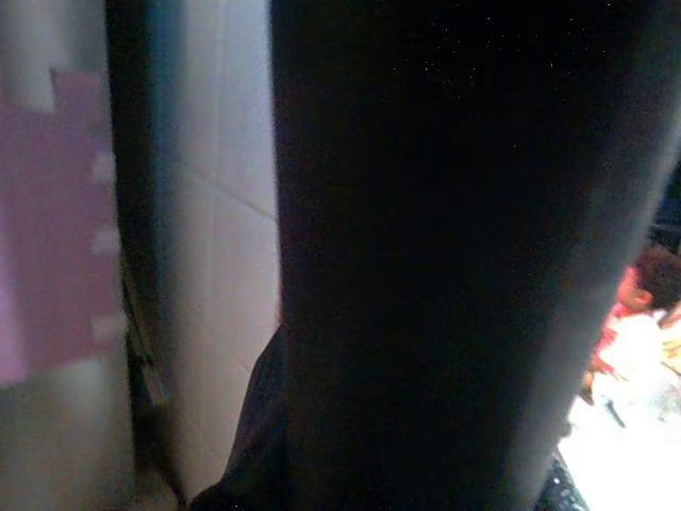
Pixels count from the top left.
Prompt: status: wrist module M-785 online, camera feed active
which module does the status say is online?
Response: M-785

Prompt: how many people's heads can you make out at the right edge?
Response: just one

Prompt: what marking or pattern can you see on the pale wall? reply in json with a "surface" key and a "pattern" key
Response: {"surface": "pale wall", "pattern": "thin lines like tile joints"}

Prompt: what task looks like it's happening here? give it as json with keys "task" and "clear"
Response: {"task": "can't tell, a big dark shape blocks most of the view", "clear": false}

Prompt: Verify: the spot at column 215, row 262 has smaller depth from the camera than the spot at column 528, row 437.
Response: no

